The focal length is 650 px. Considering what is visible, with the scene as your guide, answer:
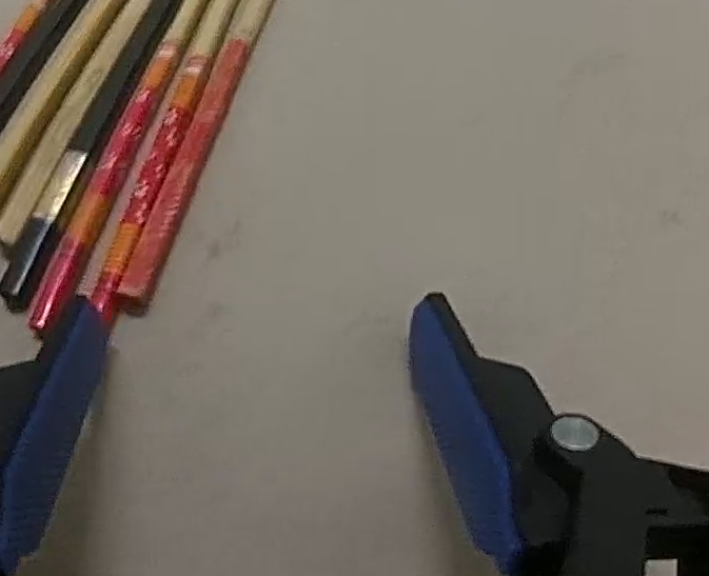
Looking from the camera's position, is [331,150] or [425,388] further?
[331,150]

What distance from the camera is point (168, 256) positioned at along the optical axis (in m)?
0.141

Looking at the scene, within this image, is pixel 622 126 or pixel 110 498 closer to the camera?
pixel 110 498

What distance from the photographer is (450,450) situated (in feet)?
0.336

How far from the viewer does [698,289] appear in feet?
0.463

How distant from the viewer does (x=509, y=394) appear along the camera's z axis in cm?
9.7

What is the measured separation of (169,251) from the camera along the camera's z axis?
141mm

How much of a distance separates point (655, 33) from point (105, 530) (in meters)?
0.202

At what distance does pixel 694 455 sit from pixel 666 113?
0.095m

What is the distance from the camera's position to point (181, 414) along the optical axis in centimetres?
12.6

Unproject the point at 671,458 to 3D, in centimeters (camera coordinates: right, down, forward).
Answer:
(6.8, 3.9, 12.4)

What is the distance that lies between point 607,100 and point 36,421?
158mm

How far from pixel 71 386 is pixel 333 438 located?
5.1cm

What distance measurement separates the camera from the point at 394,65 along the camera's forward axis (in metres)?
0.169

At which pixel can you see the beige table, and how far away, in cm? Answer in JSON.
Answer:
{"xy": [571, 92], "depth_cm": 16.7}

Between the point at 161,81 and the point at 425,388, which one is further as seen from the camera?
the point at 161,81

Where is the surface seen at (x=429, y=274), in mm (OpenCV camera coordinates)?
(16, -3, 142)

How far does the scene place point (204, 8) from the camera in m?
0.179
